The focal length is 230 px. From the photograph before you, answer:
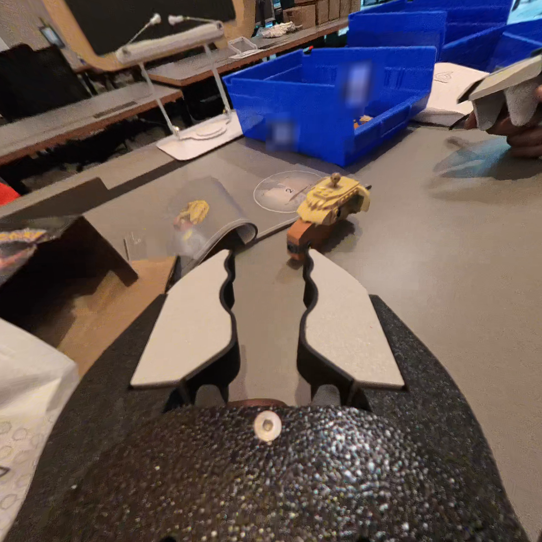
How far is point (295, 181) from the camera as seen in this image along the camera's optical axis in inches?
13.74

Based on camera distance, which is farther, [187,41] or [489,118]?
[187,41]

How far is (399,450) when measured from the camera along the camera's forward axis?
0.149 feet

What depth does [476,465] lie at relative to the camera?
47 millimetres

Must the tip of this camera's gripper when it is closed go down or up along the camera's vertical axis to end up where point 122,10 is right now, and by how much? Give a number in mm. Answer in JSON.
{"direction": "up", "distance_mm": 437}

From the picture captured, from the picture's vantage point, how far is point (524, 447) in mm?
136

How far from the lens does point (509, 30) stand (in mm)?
640

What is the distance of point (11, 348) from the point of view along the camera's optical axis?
0.140m

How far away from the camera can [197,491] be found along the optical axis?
0.040 m

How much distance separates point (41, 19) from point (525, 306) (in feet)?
24.026

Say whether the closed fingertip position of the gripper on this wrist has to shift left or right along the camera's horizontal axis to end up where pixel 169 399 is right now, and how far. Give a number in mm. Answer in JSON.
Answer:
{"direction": "left", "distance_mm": 25}

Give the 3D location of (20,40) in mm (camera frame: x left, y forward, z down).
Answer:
(4475, 4062, -4117)

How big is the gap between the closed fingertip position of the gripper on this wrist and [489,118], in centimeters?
36.2

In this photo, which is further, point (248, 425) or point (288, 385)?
point (288, 385)

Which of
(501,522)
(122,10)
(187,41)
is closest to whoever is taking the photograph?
(501,522)

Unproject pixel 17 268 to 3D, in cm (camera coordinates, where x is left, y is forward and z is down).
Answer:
(20.7, 18.6, -0.2)

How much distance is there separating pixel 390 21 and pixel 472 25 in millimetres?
216

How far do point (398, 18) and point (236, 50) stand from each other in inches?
59.21

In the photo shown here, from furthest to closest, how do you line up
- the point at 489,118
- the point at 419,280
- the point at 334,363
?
the point at 489,118, the point at 419,280, the point at 334,363

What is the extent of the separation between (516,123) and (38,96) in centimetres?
283.8

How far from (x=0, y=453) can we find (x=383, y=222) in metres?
0.356

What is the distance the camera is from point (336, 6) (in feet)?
6.639

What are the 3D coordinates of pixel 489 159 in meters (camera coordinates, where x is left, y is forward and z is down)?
(-0.305, 0.317, -0.156)

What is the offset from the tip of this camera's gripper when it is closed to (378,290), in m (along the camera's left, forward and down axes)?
(-0.103, 0.073, 0.029)

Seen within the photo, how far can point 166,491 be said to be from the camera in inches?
1.59

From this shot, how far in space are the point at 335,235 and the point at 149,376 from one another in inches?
9.62

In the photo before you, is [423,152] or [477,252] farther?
[423,152]
